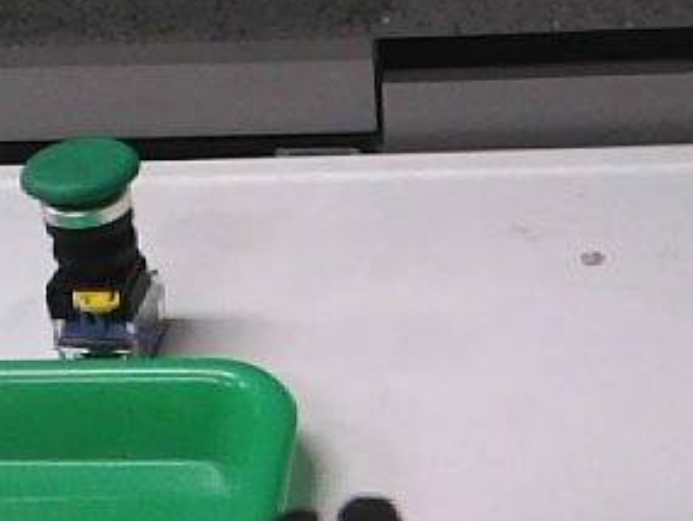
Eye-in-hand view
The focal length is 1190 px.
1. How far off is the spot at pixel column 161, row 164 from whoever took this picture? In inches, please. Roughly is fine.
22 inches
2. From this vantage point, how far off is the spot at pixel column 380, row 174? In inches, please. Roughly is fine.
21 inches
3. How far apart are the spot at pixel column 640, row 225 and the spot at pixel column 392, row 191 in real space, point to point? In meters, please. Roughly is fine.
0.10 meters
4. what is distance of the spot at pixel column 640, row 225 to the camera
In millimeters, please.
477 millimeters
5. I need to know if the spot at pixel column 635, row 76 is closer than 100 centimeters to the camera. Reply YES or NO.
YES
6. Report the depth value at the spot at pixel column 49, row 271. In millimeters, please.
478 millimeters
